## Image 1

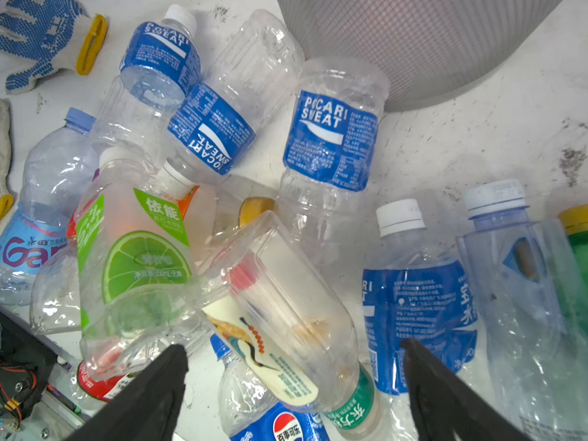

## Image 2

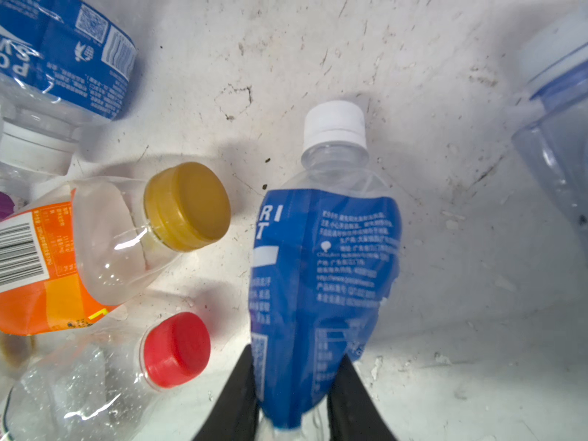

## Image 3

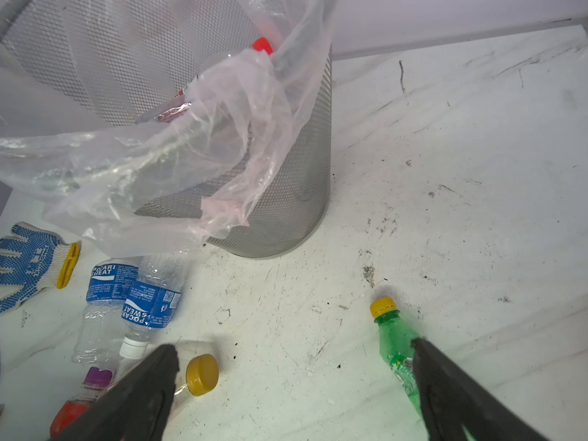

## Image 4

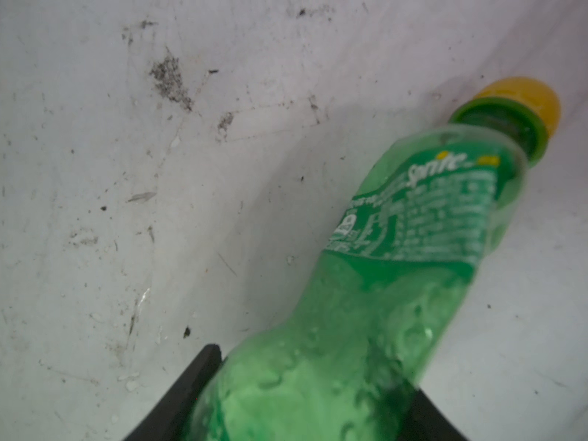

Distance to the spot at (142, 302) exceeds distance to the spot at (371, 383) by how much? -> Approximately 5.9 centimeters
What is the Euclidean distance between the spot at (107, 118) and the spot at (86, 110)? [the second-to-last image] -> Approximately 2.4 centimeters
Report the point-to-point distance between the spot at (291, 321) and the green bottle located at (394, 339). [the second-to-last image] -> Approximately 13.2 centimeters
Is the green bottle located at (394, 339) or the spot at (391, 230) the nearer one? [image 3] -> The green bottle located at (394, 339)
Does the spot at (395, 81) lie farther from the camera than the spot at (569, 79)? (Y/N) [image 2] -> Y
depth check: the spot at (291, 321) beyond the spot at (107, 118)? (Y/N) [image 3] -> Y
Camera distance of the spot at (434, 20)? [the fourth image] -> Approximately 11.2 centimeters
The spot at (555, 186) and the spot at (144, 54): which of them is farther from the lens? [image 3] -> The spot at (555, 186)
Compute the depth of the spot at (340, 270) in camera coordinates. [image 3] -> Approximately 35.0 centimeters
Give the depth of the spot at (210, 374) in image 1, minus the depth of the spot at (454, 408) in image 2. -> 10.7 centimeters
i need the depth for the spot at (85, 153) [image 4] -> Approximately 12.1 centimeters
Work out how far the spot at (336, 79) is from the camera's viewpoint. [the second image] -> Approximately 13.7 centimeters
